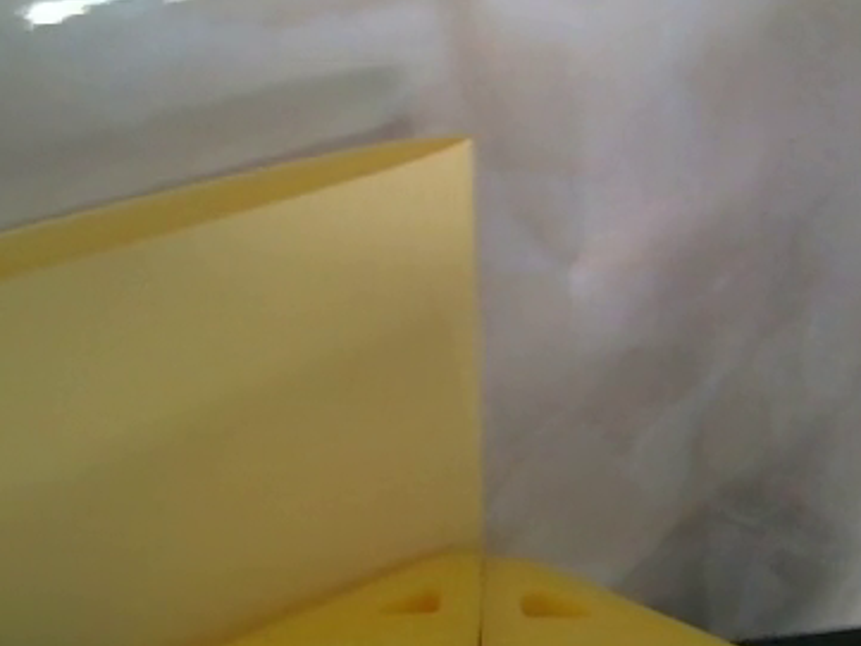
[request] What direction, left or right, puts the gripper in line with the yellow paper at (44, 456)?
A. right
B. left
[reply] B
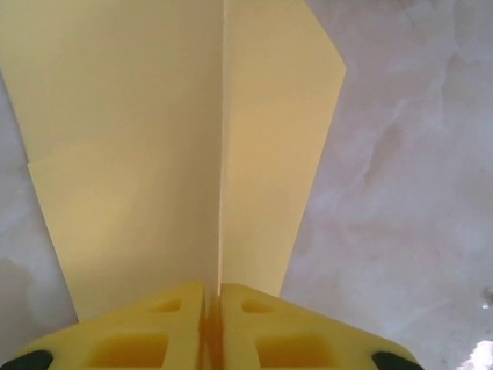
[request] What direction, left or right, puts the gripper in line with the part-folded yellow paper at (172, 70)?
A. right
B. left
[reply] B
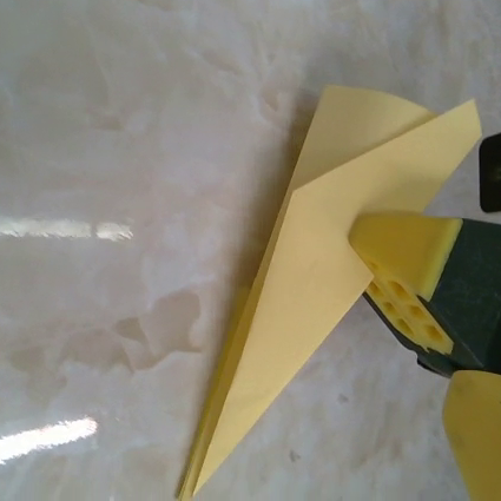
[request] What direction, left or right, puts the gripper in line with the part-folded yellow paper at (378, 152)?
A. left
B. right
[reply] B
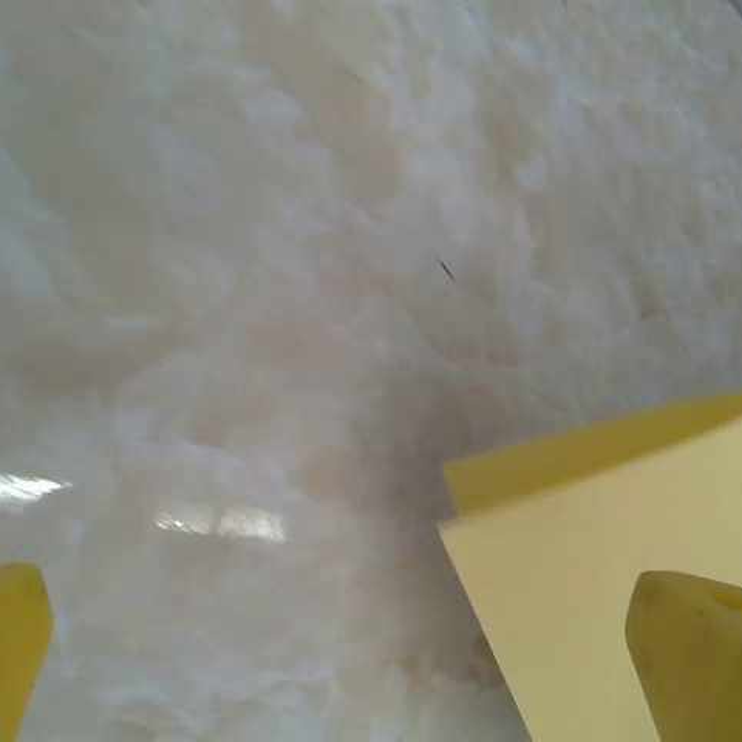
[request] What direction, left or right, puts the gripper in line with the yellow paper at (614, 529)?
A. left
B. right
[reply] B
